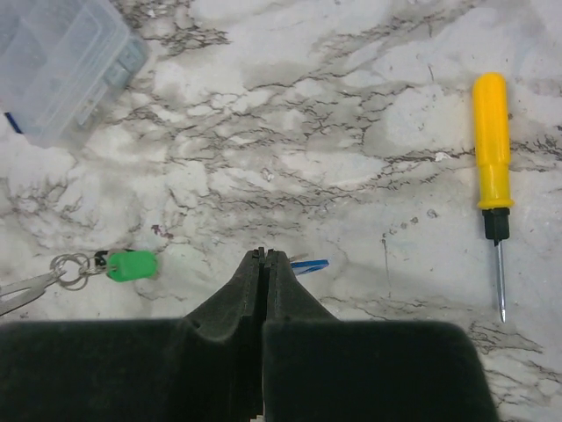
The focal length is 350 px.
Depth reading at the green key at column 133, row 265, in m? approximately 0.264 meters
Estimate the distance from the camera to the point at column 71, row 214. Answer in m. approximately 0.341 meters
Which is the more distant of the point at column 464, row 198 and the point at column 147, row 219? the point at column 147, row 219
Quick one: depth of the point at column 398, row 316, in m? approximately 0.230 meters
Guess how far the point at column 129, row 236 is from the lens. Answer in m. approximately 0.314 meters
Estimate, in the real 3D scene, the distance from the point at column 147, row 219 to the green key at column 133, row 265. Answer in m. approximately 0.055 meters
